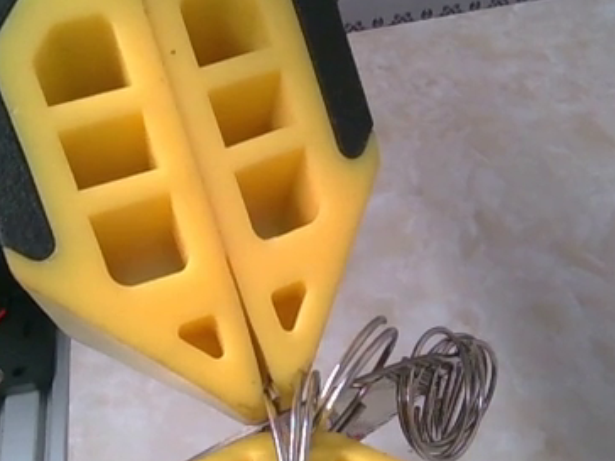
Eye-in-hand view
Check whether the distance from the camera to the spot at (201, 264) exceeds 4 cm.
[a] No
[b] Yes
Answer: [b] Yes
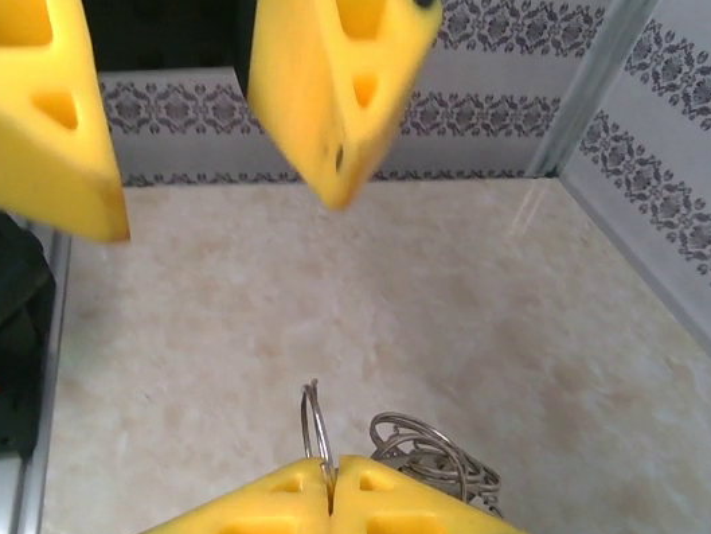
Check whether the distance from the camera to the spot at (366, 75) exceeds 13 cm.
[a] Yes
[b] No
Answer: [b] No
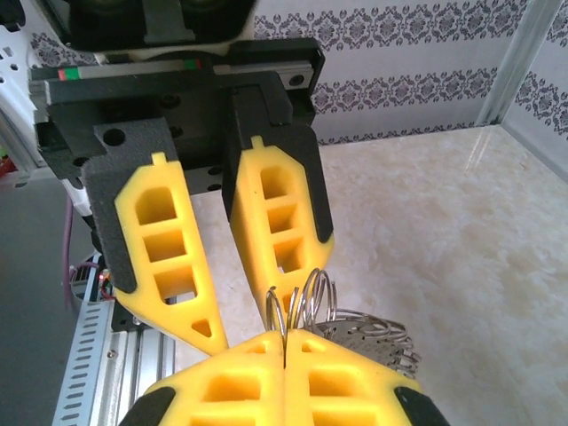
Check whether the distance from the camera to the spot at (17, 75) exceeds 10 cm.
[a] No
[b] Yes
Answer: [b] Yes
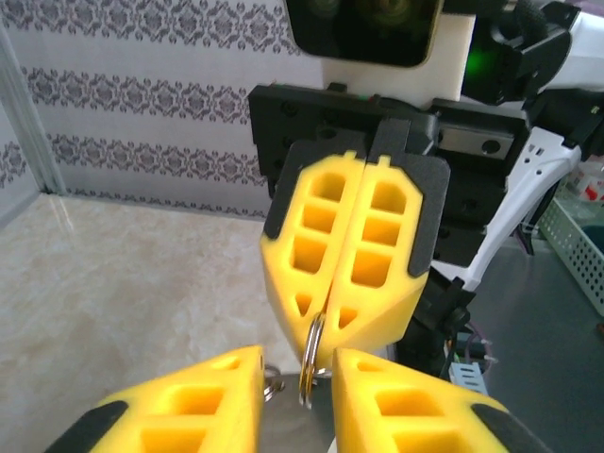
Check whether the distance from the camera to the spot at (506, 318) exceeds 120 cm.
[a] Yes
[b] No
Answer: [b] No
